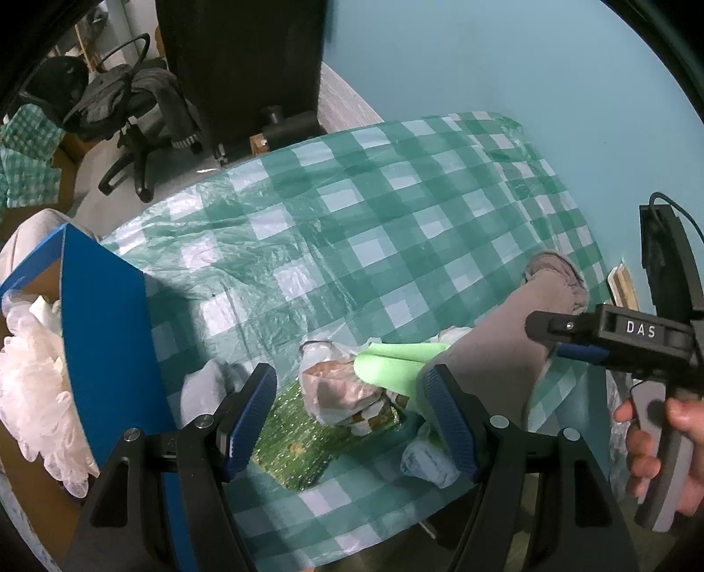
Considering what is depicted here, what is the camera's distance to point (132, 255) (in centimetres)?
20.0

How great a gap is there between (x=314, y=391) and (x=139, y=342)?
0.15 m

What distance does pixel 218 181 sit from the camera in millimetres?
228

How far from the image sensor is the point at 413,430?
0.20 meters

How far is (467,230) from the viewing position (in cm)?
25.6

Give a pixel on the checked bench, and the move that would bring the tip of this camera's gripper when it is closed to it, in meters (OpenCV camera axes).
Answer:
(374, 211), offset (0.023, -0.115, 0.114)

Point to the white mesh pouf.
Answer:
(31,387)

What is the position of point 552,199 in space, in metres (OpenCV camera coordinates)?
(0.297, -0.144, 0.296)

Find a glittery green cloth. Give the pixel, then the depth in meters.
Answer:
[304,445], 0.171 meters

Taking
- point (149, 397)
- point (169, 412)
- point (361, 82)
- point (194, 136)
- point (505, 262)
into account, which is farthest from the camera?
point (194, 136)

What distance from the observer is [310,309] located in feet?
0.71

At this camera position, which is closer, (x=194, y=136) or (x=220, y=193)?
(x=220, y=193)

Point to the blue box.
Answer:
(106, 335)

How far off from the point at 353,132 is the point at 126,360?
31.0 cm

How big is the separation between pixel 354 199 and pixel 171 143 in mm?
1151

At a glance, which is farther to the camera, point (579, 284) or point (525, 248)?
point (525, 248)

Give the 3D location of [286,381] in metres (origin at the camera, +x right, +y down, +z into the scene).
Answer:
(-0.050, 0.066, 0.201)

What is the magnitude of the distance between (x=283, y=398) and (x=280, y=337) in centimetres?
5.0

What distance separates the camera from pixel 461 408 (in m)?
0.08

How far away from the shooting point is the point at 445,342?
7.61 inches

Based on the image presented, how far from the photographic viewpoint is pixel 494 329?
0.558ft
